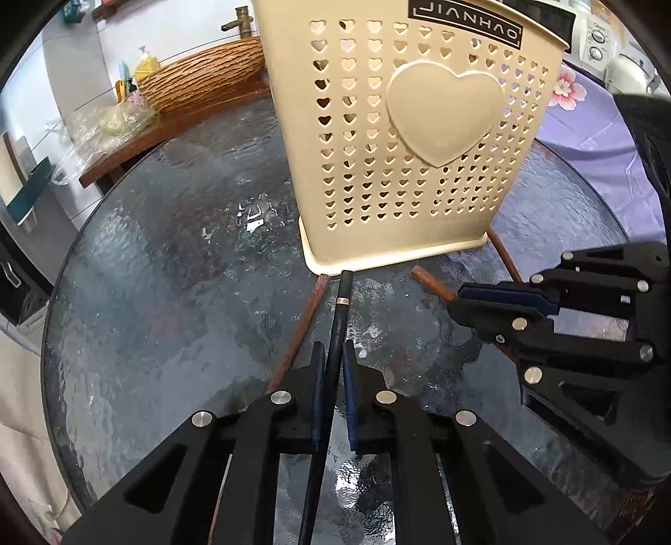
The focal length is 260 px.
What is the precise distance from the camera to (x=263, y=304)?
15.0cm

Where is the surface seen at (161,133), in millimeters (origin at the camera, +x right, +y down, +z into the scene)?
(-400, -344, 417)

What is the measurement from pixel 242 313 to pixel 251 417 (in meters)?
0.090

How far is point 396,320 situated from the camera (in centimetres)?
14.0

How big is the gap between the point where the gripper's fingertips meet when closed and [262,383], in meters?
0.042

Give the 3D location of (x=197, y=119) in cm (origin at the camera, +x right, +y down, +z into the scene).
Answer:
(-31.2, -36.9, 43.4)

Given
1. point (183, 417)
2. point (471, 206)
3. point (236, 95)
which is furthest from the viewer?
point (236, 95)

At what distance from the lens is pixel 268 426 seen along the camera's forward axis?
0.062m

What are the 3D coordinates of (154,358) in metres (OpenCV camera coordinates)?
(-0.116, 0.049, 0.130)

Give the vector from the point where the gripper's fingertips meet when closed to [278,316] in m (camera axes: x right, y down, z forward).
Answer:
(-0.033, -0.015, 0.015)

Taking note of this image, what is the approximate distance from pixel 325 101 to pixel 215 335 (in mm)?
133

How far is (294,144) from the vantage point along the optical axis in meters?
0.085

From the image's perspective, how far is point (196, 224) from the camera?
19.6 cm

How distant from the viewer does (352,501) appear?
0.088 m

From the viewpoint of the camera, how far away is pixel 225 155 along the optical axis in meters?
0.267

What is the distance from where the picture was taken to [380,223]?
0.430 feet

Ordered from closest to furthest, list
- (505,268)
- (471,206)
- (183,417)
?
(183,417) < (471,206) < (505,268)

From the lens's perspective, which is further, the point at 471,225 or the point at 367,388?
the point at 471,225

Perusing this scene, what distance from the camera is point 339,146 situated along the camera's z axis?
87 millimetres

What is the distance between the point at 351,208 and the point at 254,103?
0.454 meters

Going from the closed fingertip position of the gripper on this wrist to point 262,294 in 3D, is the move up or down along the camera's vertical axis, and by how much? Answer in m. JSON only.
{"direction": "up", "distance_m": 0.027}

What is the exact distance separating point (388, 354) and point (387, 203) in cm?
7.7

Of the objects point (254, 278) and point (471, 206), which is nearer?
point (471, 206)

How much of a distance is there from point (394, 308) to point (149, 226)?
0.778ft

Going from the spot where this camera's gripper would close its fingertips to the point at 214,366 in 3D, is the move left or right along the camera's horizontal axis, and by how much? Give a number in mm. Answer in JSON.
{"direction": "left", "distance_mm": 68}

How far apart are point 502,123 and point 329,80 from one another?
0.083 meters
